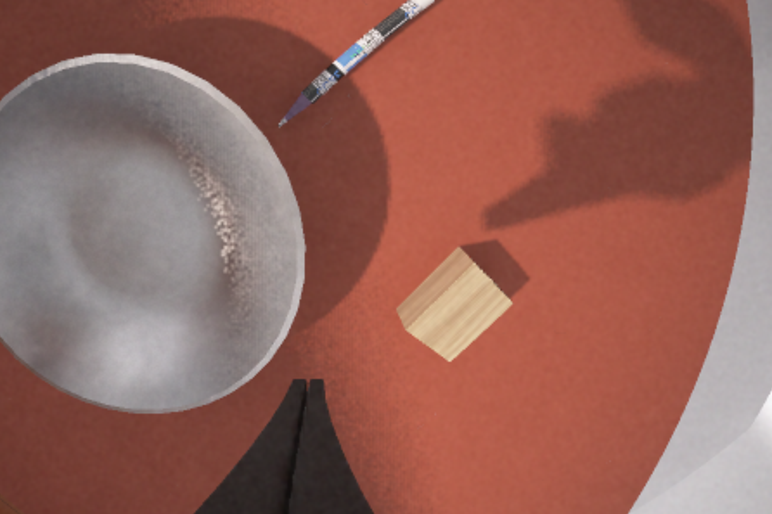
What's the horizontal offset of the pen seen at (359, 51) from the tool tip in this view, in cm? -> right 1.7 centimetres
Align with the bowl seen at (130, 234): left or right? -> left
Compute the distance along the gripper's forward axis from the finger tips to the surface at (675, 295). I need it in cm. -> 13.5 centimetres
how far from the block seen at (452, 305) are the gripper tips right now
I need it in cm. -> 10.5 centimetres
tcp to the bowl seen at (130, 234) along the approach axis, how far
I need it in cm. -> 6.9 centimetres
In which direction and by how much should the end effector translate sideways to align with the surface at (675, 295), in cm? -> right 28.3 centimetres
